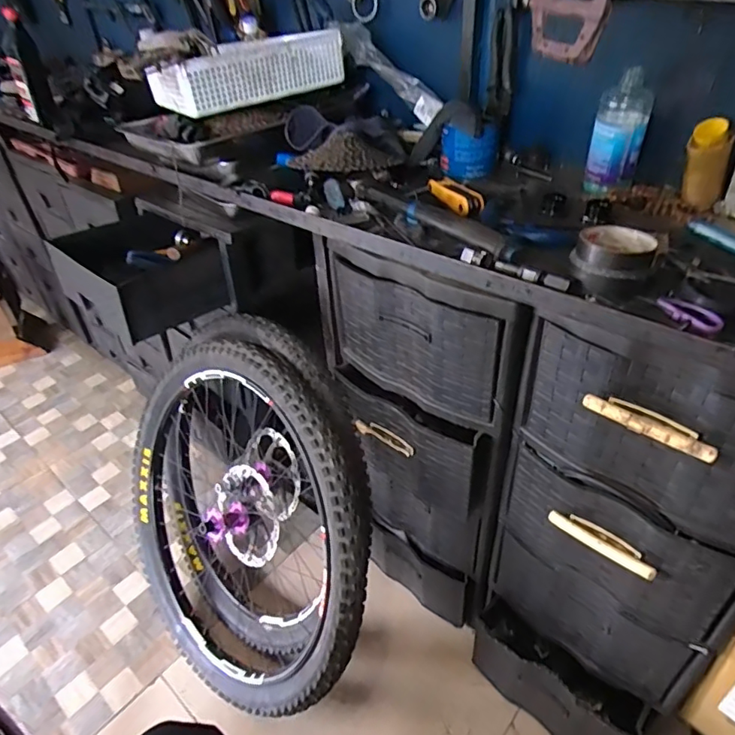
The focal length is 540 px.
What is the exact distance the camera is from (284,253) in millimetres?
1154

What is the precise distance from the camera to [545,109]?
0.900 meters

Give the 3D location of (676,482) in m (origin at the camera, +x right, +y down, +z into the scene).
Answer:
(0.357, 0.132, 0.619)

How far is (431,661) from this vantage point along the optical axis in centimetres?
113.2

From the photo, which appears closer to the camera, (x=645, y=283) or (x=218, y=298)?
(x=645, y=283)

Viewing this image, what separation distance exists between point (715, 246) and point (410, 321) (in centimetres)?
39.5

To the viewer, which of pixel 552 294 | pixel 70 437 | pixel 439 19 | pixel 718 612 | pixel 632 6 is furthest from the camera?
pixel 70 437

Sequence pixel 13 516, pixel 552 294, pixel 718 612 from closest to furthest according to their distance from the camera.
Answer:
1. pixel 552 294
2. pixel 718 612
3. pixel 13 516

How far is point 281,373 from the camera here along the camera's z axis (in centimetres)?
88.5

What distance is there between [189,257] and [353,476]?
53.5 cm

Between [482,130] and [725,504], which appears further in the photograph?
[482,130]

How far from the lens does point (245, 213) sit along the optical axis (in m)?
1.060

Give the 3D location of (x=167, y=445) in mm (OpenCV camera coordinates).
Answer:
(-451, 175, 1207)

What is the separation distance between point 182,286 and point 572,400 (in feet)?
2.394

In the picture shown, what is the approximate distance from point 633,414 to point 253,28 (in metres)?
1.068

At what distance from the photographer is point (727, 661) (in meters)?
0.722

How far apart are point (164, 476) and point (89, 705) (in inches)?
18.27

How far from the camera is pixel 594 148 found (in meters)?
0.808

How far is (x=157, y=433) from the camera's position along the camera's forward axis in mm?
1162

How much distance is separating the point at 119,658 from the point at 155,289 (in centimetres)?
79.8

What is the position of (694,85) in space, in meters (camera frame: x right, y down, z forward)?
(0.456, -0.394, 0.748)

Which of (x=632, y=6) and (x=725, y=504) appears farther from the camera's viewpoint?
(x=632, y=6)

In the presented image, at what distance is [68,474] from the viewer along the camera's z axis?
59.99 inches
